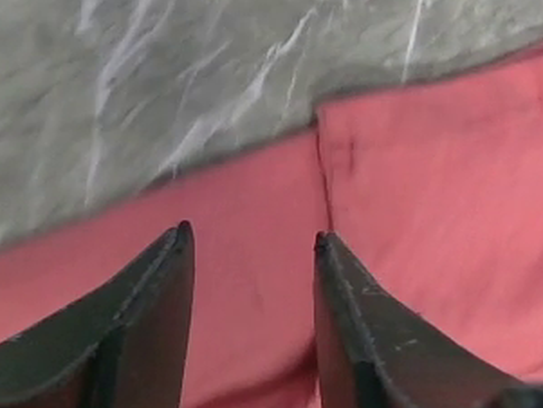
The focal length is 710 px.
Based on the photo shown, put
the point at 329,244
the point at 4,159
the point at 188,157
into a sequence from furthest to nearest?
the point at 188,157 > the point at 4,159 > the point at 329,244

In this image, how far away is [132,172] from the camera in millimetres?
208

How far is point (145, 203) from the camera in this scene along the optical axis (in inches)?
8.13

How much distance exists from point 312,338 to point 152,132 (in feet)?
0.290

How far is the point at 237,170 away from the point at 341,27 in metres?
0.059

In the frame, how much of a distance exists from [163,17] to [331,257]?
0.103 metres

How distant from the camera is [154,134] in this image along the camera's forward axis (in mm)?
208

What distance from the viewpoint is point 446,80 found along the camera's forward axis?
0.245 m

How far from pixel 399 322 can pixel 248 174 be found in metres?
0.127

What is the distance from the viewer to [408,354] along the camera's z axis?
84 millimetres

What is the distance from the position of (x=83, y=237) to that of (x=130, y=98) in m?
0.041

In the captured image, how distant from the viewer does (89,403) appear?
0.241ft

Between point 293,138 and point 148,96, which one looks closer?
point 148,96

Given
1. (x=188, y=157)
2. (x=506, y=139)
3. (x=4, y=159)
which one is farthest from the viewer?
(x=506, y=139)

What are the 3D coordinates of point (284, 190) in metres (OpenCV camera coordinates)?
(0.004, -0.005, 0.224)

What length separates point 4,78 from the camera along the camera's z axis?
18.1cm

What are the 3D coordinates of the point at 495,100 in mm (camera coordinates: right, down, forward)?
(81, -38, 252)

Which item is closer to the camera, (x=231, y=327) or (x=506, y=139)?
(x=231, y=327)

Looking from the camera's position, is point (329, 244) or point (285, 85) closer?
point (329, 244)

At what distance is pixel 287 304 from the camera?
0.763ft

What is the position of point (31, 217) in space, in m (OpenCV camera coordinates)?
(-0.067, 0.004, 0.197)

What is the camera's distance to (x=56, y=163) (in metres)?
0.196

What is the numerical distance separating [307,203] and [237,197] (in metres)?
0.025
